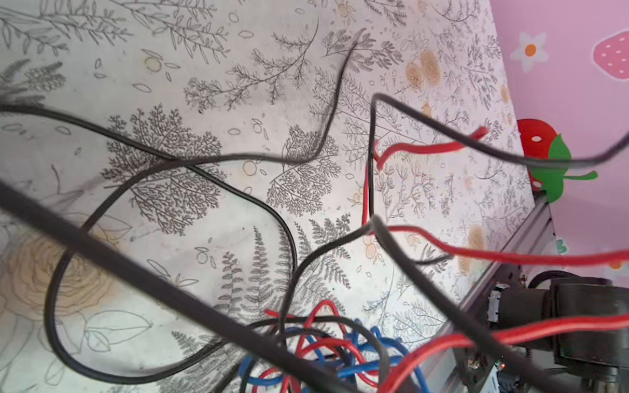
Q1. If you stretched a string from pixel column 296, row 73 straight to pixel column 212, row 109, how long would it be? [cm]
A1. Around 7.2 centimetres.

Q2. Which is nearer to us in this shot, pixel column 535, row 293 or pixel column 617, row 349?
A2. Pixel column 617, row 349 is in front.

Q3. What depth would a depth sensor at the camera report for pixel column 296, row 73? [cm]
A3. Depth: 25.7 centimetres.

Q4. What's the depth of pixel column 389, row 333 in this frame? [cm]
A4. That's 29.2 centimetres.

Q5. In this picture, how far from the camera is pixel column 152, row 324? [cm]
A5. 18.6 centimetres or so.

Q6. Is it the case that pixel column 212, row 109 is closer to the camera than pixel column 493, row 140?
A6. yes

